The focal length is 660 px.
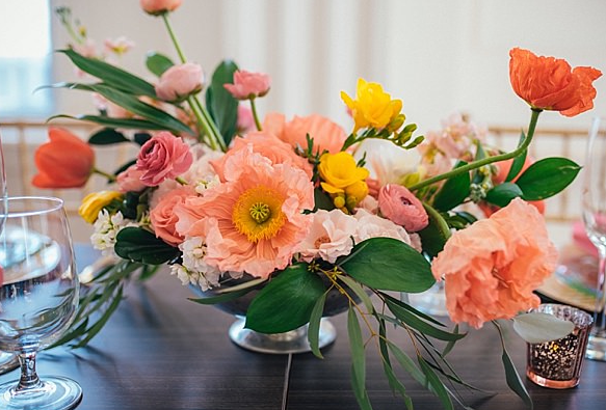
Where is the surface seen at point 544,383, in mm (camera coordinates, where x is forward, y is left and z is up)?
(742, -270, -200)

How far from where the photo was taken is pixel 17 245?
0.64 meters

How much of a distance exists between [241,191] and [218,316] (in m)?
0.36

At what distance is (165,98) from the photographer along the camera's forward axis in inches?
33.4

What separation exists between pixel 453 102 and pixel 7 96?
1590mm

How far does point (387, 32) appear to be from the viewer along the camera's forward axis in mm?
2131

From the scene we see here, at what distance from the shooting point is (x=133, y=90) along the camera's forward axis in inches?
35.6

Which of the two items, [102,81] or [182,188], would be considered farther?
[102,81]

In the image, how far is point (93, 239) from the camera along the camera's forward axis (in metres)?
0.73

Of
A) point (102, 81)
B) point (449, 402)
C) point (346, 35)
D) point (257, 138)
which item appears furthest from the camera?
point (346, 35)

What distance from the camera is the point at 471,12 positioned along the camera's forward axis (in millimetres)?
2321

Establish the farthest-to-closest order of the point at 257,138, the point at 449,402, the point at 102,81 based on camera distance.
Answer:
the point at 102,81, the point at 257,138, the point at 449,402

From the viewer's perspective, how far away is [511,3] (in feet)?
7.57

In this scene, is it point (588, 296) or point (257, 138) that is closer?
point (257, 138)

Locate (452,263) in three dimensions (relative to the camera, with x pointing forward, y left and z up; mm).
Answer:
(534, -121, -47)

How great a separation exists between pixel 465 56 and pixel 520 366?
5.69 ft

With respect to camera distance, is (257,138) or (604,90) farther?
(604,90)

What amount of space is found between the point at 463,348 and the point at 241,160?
408mm

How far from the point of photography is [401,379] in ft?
2.47

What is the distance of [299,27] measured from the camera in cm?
213

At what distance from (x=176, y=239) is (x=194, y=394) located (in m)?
0.17

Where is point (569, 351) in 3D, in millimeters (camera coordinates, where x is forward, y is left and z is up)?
(730, -294, -162)

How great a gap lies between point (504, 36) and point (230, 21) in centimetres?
96
